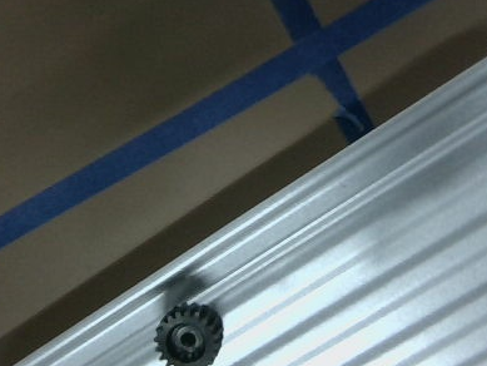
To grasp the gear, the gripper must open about 2 cm.
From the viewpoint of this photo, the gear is 19 cm away.
